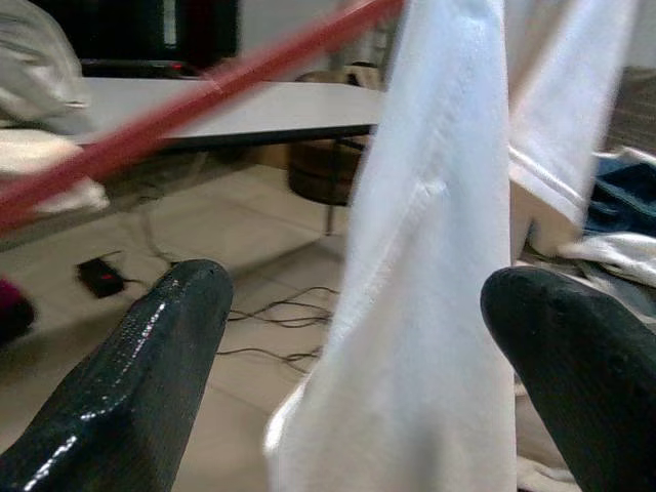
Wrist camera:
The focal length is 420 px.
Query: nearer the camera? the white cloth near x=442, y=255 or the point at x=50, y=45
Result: The white cloth near x=442, y=255.
